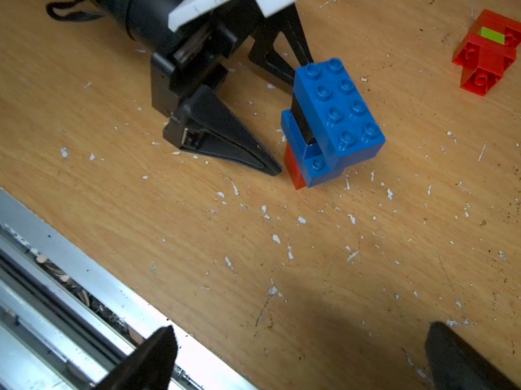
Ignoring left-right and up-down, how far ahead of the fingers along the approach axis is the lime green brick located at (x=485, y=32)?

0.322 m

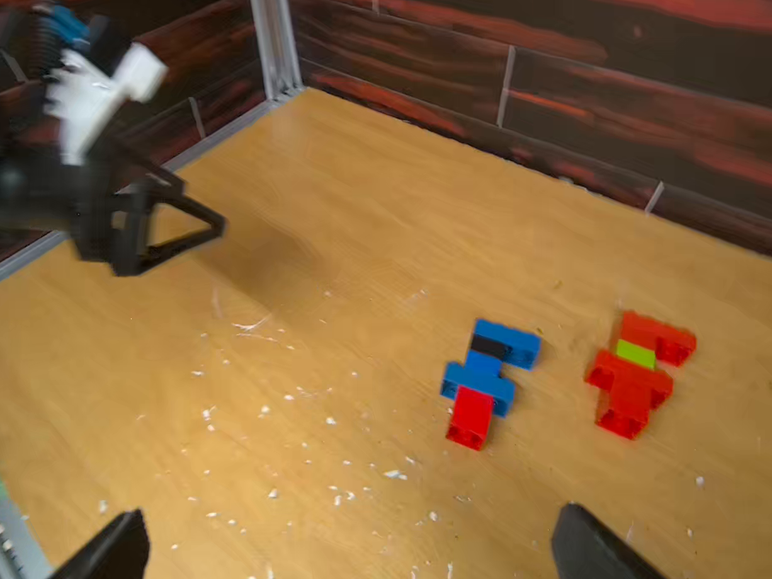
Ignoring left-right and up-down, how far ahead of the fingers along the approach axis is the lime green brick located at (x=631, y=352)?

0.270 m

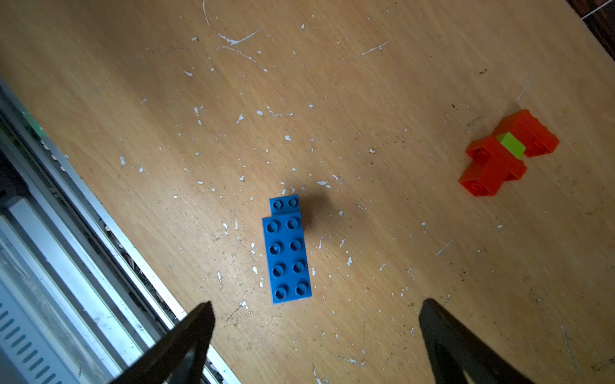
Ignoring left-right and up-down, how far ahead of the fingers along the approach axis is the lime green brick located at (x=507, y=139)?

0.214 m

